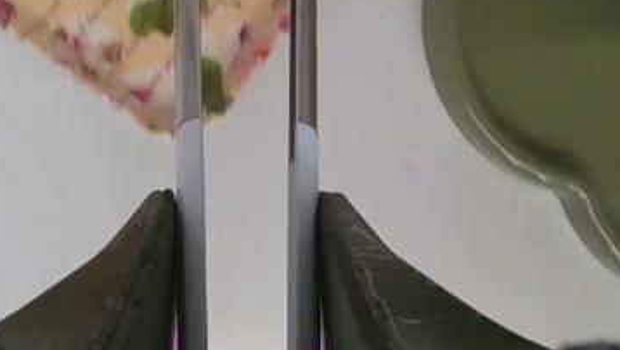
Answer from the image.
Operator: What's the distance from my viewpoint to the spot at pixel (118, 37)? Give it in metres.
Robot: 0.304 m
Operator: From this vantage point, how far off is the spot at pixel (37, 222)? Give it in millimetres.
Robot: 312 mm
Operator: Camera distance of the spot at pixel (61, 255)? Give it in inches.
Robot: 12.4 in
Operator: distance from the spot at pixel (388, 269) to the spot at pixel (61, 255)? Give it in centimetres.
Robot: 24.3 cm
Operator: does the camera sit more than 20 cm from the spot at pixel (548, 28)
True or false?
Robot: true
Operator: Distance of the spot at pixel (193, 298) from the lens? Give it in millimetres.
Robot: 131 mm
